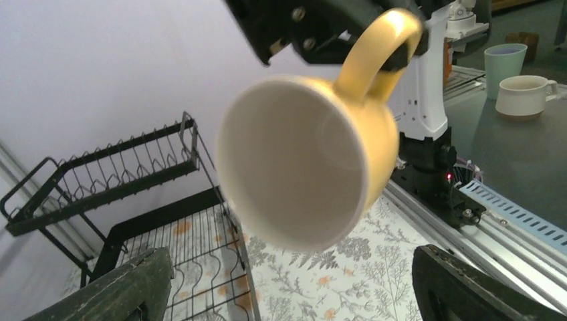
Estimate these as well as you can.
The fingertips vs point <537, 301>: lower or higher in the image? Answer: In the image, the fingertips appear higher than point <537, 301>.
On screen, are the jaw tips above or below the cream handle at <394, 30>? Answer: The jaw tips appear below the cream handle at <394, 30> in the 2D image.
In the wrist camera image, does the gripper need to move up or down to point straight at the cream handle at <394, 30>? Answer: In the gripper's camera frame, the direction toward the cream handle at <394, 30> is up.
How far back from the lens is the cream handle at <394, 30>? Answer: Looking through the camera, the cream handle at <394, 30> is about 10.5 cm away.
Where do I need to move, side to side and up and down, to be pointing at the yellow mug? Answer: For a straight-on approach to the yellow mug, shift the end effector 1.1 cm right and 0.5 cm up.
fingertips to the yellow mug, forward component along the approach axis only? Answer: Measured along the approach axis, the fingertips are short of the yellow mug by 9.6 cm.
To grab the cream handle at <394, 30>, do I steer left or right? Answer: To grasp the cream handle at <394, 30>, the jaws have to slide right.
